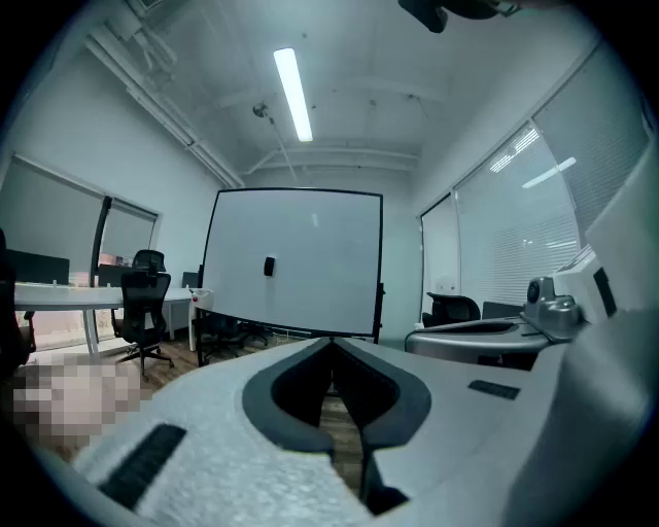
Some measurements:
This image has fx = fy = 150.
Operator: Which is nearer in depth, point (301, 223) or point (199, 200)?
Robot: point (301, 223)
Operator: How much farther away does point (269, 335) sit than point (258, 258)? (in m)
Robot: approximately 1.63 meters
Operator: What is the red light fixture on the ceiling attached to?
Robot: The ceiling light is white, not red.
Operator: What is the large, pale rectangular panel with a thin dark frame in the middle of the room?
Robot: It is a whiteboard.
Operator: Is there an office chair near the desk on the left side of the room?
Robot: Yes, a black office chair stands by the desk on the left.
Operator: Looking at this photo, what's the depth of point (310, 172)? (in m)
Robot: approximately 2.80 meters
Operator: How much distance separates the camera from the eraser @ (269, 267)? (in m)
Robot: approximately 0.87 meters
